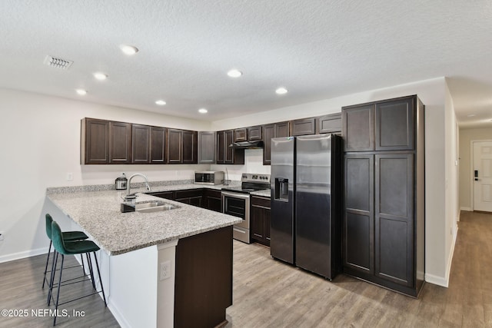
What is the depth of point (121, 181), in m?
4.426
